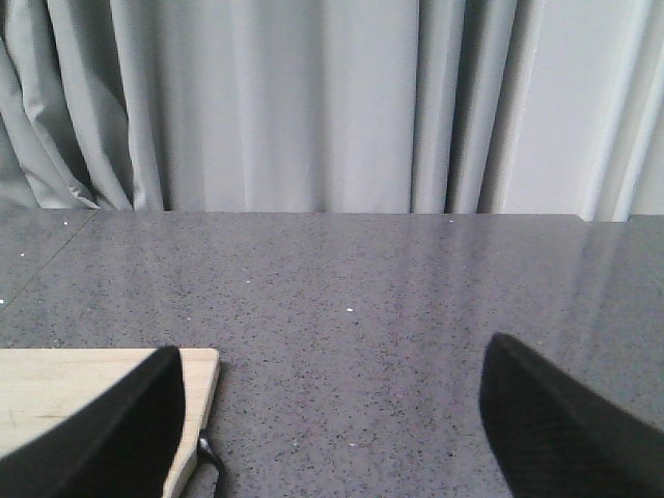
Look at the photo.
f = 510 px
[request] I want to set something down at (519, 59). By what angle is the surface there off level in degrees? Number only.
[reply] 87
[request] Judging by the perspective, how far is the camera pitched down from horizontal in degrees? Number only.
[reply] 27
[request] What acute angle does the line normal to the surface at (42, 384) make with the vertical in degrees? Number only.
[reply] 0
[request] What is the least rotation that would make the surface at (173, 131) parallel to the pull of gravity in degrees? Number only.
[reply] 2
